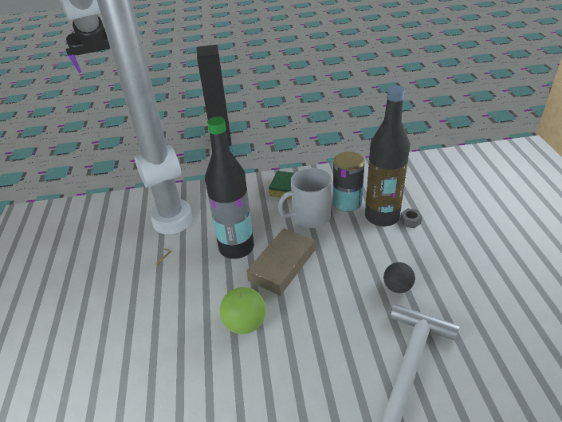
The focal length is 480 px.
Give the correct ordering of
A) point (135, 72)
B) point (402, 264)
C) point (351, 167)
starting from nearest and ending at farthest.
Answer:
point (135, 72) < point (402, 264) < point (351, 167)

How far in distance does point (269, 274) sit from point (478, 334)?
0.380 m

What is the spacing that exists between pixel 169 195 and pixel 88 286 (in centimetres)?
24.5

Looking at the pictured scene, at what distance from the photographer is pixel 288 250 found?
37.65 inches

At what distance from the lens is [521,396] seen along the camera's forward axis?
739 millimetres

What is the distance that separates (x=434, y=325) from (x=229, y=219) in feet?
1.352

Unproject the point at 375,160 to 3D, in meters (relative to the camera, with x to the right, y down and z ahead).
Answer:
(0.184, -0.098, 0.946)

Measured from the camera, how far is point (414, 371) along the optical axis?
2.477 ft

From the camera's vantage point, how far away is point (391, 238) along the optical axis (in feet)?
3.309

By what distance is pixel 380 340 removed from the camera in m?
0.825

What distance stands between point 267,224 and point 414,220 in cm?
31.3

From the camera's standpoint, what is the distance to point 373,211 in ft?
3.356

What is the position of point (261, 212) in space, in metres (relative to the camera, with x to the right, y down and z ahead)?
(-0.045, 0.004, 1.095)

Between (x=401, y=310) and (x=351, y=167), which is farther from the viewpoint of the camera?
(x=351, y=167)

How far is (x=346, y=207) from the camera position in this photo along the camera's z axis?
1.069 meters

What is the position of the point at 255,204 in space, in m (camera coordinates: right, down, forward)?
(-0.059, -0.015, 1.117)

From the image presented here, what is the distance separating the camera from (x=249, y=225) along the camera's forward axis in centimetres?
96.3

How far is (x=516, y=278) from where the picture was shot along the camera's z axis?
912 millimetres

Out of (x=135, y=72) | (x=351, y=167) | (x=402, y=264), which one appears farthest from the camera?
(x=351, y=167)

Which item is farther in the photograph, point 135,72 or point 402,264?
point 402,264

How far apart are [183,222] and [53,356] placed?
364 mm

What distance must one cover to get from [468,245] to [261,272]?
42.6 cm
